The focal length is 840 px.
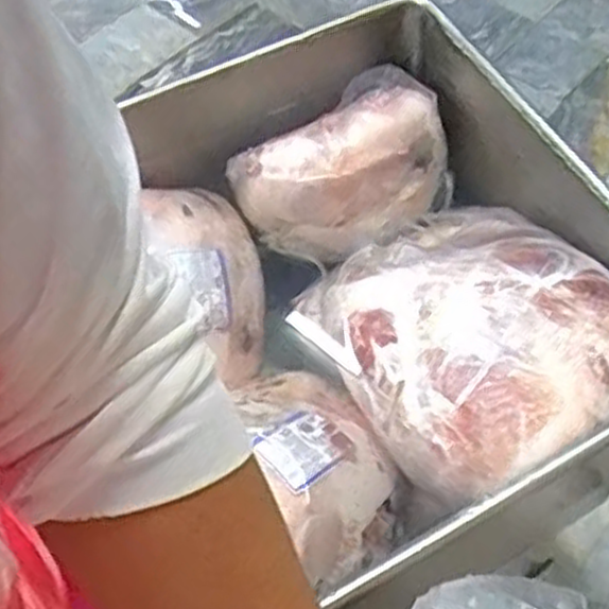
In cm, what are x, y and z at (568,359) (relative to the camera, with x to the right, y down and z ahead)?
(28.4, 5.9, 89.6)

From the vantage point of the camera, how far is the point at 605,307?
91.4 cm

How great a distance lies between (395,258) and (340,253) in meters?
0.101

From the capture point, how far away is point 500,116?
1.048m

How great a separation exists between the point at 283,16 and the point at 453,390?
1.467m

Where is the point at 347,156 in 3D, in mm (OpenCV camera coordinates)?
(56, -192, 1085)

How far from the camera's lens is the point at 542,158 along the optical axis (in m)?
0.997

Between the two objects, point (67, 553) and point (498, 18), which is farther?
point (498, 18)

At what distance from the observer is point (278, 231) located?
43.23 inches

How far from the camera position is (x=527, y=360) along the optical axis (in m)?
0.900

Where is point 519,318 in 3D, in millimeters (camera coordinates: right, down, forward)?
(238, 16, 920)

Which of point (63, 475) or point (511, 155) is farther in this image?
point (511, 155)

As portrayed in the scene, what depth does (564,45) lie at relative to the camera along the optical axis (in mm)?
2111

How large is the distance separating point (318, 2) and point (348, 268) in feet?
4.362

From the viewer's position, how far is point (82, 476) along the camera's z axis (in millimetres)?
336

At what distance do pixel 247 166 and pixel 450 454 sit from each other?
1.495ft

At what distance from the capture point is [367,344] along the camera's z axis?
94.9 cm

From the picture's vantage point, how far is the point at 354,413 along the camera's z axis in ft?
3.091

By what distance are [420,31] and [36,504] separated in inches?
36.49

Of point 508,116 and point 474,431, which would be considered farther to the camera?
point 508,116

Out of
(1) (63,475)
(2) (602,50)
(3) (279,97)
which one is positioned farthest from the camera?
(2) (602,50)

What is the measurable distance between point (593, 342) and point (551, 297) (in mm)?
67

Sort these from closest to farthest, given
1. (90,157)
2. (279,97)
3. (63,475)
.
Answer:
(90,157), (63,475), (279,97)
